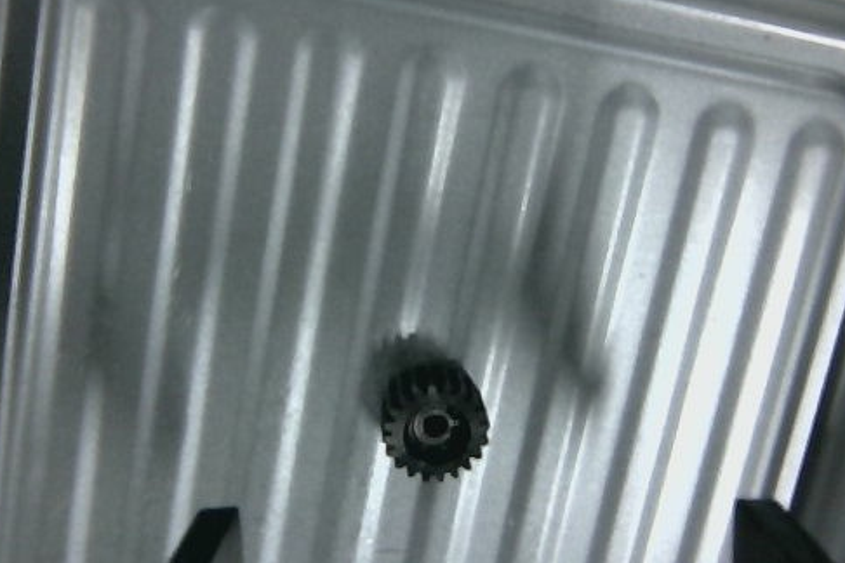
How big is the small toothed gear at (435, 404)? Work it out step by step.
Real span ≈ 2.6 cm
Edges: (435, 348), (435, 478)
Span in pixels = 478 - 348 = 130 px
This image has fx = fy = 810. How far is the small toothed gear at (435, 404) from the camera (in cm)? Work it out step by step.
Distance = focal length × real span / span in pixels = 810 × 2.6 / 130 = 16.2 cm
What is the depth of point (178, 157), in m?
0.158
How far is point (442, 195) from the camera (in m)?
0.164
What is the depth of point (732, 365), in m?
0.176
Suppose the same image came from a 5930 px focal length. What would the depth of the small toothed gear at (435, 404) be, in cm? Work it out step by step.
Distance = focal length × real span / span in pixels = 5930 × 2.6 / 130 = 118.6 cm
